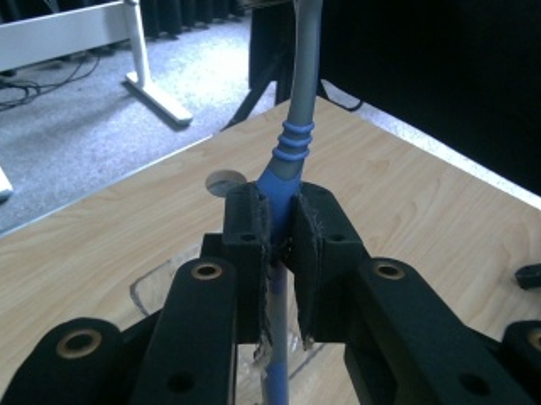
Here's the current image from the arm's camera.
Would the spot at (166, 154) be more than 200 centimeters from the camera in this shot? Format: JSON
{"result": false}
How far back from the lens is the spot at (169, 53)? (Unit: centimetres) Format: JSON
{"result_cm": 202.5}
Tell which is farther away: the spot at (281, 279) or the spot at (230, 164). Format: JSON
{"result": "spot at (230, 164)"}
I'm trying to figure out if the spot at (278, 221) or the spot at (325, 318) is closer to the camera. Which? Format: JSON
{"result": "spot at (325, 318)"}
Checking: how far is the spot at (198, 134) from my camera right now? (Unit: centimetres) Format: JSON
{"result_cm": 151.6}
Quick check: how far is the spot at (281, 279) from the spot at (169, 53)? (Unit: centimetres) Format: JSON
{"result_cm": 218.1}
